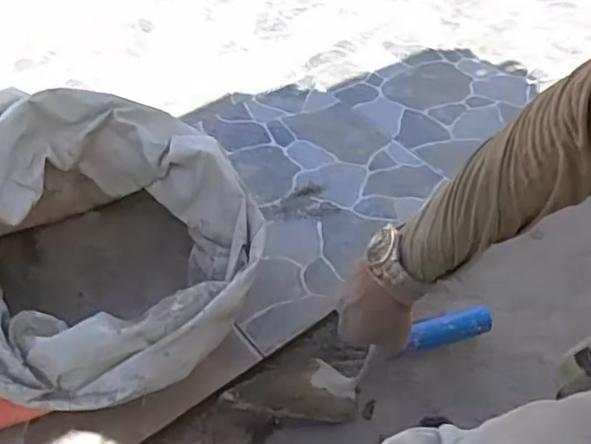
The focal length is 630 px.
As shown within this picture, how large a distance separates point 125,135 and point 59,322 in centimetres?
22.0

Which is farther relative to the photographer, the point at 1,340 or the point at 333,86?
the point at 333,86

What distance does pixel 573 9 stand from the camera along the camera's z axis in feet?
4.262

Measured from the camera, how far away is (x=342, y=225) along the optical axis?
867 mm

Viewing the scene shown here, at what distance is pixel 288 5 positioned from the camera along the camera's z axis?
1256 millimetres

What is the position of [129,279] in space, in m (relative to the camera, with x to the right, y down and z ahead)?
(-0.188, 0.065, 0.706)

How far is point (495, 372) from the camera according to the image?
0.749m

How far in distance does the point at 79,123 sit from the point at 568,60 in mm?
924

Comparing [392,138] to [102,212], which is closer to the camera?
[102,212]

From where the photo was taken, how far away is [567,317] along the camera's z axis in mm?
829

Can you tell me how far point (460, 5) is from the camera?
1290 millimetres

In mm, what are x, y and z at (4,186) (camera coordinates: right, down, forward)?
(-278, -34, 597)

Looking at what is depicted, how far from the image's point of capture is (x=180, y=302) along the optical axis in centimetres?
57.2

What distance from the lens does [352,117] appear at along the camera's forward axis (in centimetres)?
103.0

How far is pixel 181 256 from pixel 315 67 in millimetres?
502

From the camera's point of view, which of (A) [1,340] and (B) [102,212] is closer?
(A) [1,340]

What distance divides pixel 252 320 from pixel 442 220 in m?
0.318

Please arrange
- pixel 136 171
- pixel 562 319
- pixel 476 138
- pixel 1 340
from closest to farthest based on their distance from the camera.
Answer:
pixel 1 340 < pixel 136 171 < pixel 562 319 < pixel 476 138

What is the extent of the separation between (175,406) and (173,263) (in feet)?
0.573

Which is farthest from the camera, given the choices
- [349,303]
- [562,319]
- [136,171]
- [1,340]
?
[562,319]

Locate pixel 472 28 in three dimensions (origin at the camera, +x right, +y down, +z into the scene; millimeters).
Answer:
(347, -379, 1225)

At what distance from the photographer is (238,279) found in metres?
0.592

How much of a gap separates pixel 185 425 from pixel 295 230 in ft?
0.995
